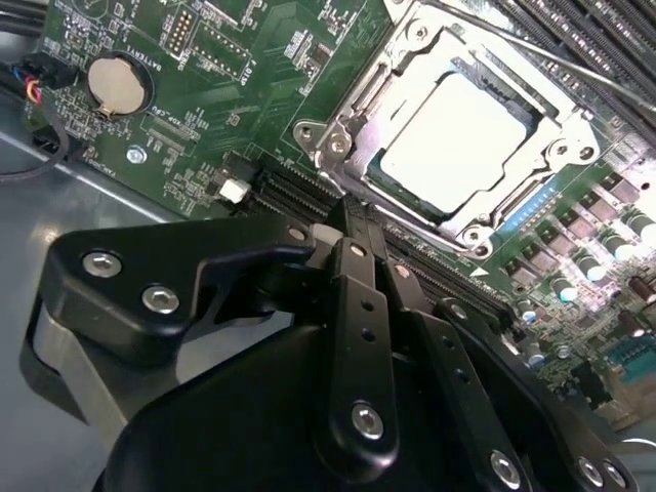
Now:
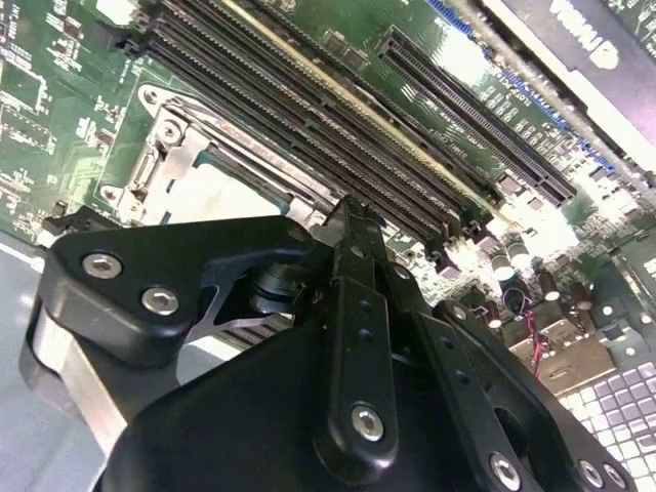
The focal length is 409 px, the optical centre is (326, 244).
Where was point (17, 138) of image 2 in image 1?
[206, 66]
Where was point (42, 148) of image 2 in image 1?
[234, 76]
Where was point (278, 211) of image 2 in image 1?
[526, 134]
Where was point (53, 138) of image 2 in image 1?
[252, 62]
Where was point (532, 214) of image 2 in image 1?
out of view
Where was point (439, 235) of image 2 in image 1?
out of view
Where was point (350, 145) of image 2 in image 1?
[629, 40]
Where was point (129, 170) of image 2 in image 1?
[338, 98]
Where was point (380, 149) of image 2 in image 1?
out of view
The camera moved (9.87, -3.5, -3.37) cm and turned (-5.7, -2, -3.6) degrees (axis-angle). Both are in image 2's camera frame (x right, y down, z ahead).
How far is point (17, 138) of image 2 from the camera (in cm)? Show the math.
Same point in image 1: (206, 66)
Lens distortion: small
Without the rotation = (206, 66) rotated by (5.7, 2, 3.6) degrees = (229, 10)
Disparity in x = 229 - 17 = 212 px
Pixels from centre = 229 - 326 = -97 px
Depth = (focal length * move right - pixels from centre * move ahead) / disparity = (409 * 9.87 - (-97) * (-3.37)) / 212 = (4036.83 - 326.89) / 212 = 3709.94 / 212 = 17.5 cm
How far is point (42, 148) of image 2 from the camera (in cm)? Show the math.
Same point in image 1: (234, 76)
Lens distortion: small
Without the rotation = (234, 76) rotated by (5.7, 2, 3.6) degrees = (257, 22)
Disparity in x = 257 - 42 = 215 px
Pixels from centre = 257 - 326 = -69 px
Depth = (focal length * move right - pixels from centre * move ahead) / disparity = (409 * 9.87 - (-69) * (-3.37)) / 215 = (4036.83 - 232.53) / 215 = 3804.3 / 215 = 17.7 cm
